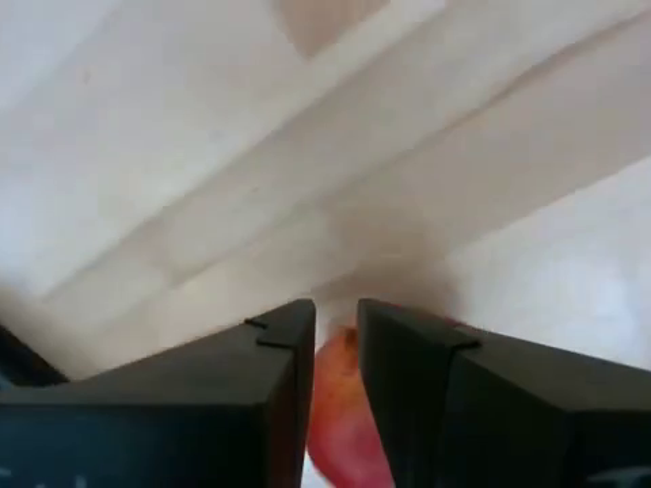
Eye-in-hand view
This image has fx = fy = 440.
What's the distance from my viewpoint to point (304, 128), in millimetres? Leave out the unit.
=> 153
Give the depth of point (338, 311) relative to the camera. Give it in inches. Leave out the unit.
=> 8
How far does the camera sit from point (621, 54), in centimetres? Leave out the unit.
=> 14
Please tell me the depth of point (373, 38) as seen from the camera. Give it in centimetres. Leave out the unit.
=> 14
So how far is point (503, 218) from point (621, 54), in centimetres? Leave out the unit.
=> 6
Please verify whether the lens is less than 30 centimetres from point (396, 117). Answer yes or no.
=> yes
